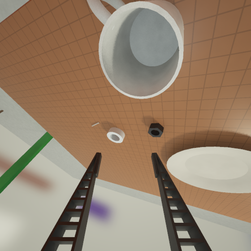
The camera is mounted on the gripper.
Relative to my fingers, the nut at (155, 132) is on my right.
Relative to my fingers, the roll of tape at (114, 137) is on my left.
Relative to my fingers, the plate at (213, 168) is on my right.
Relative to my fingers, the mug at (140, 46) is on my right.
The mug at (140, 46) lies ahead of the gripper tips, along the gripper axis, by 0.13 m.
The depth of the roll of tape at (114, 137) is 0.37 m.
